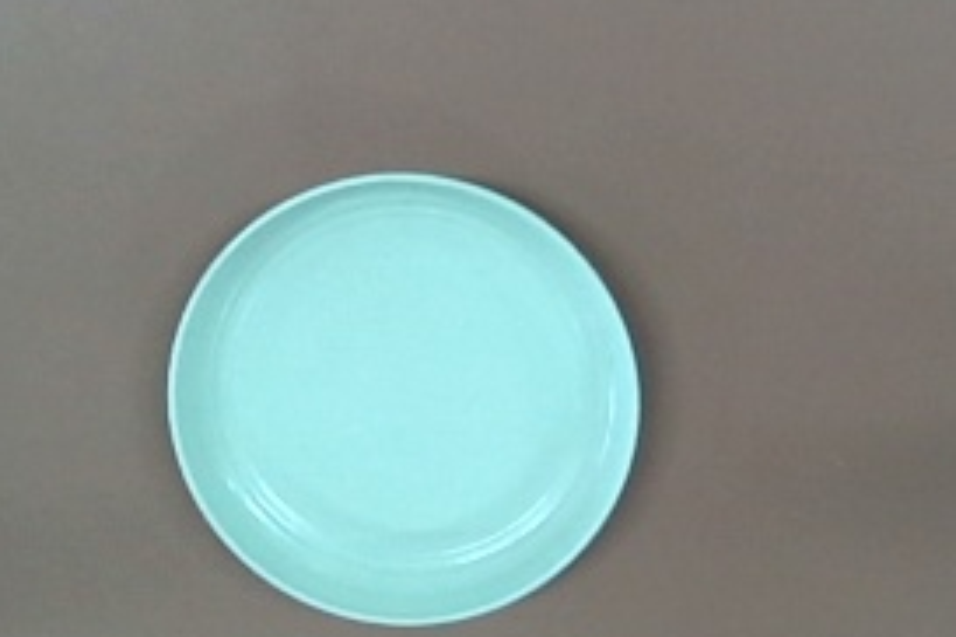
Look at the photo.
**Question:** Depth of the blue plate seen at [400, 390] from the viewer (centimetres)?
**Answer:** roughly 59.2 cm

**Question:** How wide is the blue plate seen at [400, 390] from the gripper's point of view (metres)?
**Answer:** roughly 0.199 m

